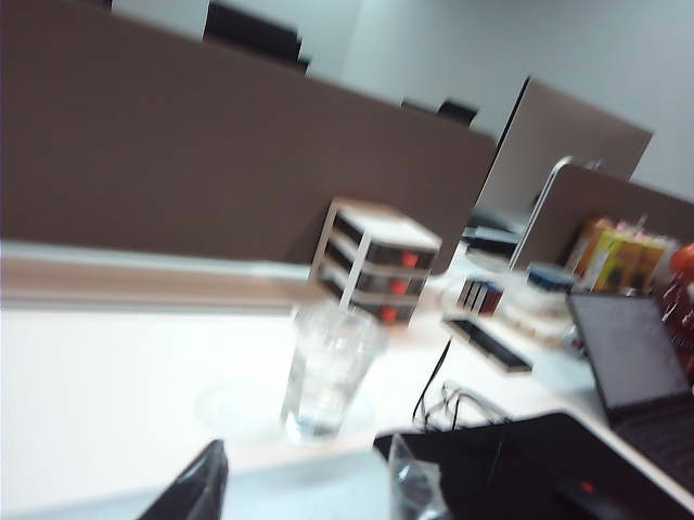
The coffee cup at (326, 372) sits 38 cm from the gripper's fingertips.
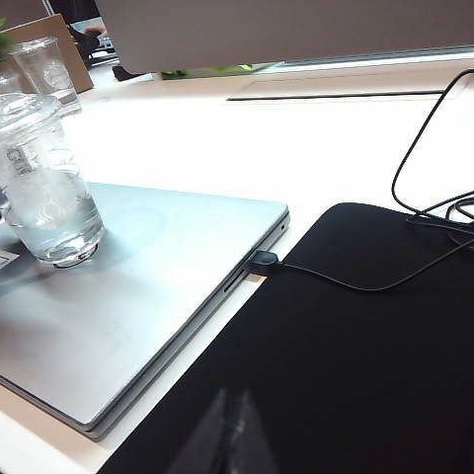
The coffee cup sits 33 cm from the gripper's fingertips.
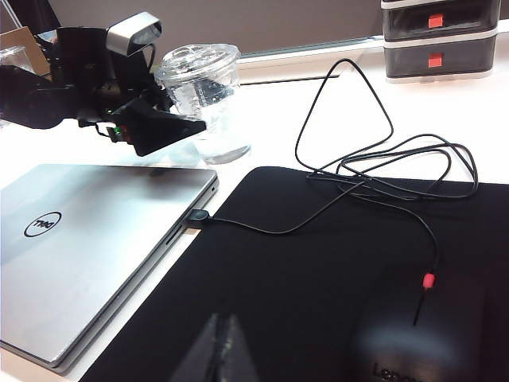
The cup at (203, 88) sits 32 cm from the gripper's fingertips.
